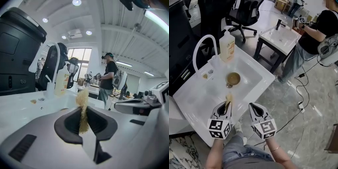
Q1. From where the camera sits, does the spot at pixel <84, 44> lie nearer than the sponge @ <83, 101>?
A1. No.

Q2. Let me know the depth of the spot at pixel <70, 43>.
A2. Approx. 4.379m.

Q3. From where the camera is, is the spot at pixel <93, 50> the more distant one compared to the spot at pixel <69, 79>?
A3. Yes.

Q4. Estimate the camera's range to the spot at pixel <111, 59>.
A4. Approx. 0.995m.

